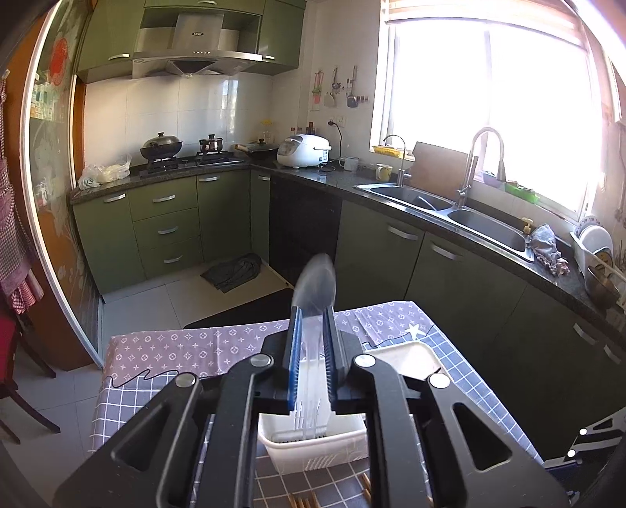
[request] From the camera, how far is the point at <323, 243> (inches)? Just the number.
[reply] 46.8
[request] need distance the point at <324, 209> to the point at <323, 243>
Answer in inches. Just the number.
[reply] 6.8
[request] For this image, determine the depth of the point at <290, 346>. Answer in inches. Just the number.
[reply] 3.5
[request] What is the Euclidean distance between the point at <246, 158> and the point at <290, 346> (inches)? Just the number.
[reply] 71.8
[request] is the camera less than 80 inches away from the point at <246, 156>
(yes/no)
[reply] Yes.
